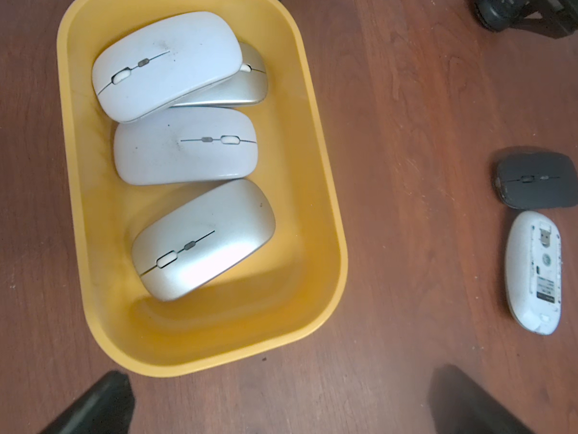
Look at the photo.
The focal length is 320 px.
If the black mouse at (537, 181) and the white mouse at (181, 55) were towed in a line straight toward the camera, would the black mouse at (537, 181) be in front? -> no
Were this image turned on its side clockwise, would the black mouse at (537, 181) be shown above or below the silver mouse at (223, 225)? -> below
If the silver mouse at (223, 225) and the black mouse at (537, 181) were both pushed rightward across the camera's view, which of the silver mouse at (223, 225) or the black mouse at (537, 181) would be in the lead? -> the black mouse
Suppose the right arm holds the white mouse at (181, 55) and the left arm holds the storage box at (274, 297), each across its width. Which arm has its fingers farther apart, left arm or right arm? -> left arm
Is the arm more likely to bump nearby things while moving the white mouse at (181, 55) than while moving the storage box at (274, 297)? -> no
